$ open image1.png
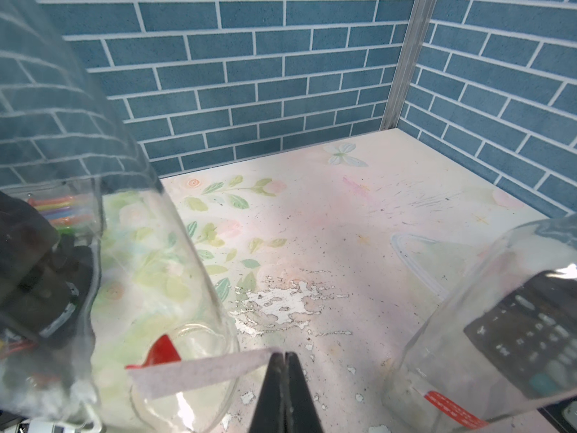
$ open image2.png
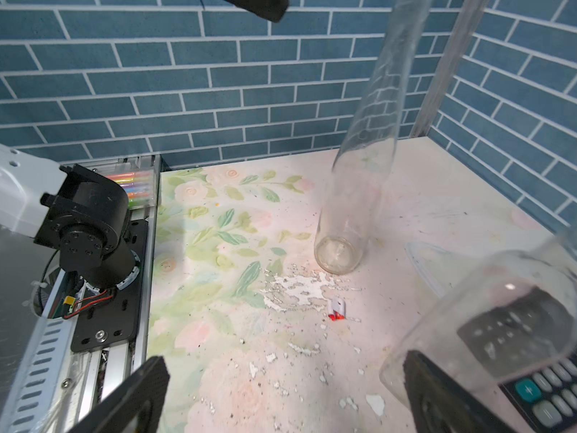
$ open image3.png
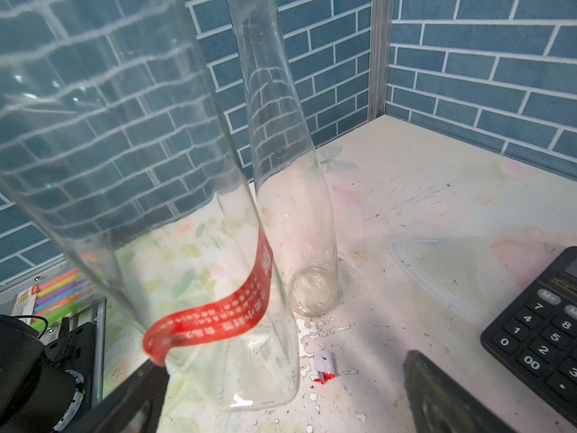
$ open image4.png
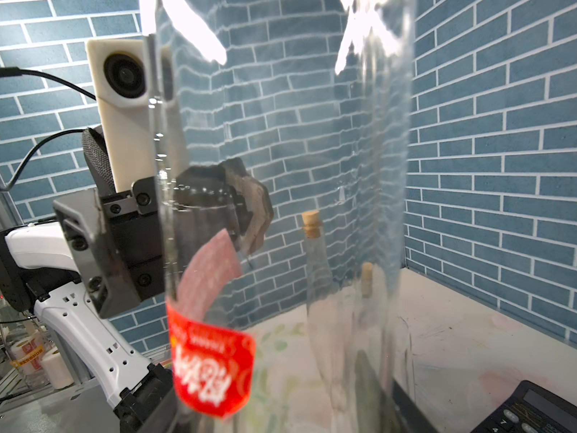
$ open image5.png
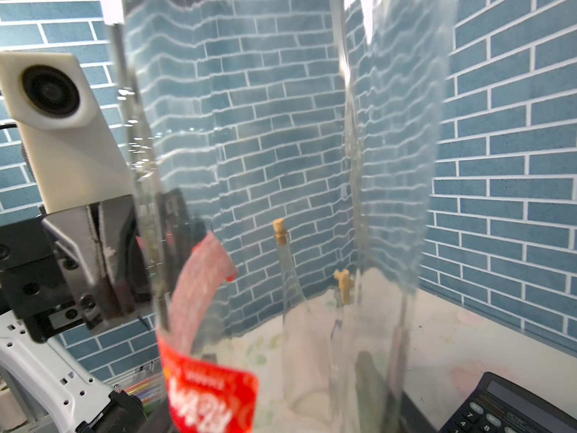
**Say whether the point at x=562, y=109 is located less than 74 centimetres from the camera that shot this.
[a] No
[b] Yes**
b

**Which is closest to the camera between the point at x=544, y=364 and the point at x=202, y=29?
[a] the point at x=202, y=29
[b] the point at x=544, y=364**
a

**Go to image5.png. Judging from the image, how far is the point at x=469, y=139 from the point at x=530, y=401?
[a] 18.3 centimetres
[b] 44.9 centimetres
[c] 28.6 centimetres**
b

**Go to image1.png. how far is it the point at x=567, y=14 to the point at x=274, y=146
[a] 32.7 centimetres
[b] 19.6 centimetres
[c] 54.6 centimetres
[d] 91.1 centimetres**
c

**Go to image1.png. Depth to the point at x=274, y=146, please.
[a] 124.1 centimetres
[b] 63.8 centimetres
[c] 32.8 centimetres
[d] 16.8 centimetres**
b

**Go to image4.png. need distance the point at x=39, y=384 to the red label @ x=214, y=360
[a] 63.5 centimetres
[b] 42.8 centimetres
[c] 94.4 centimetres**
c

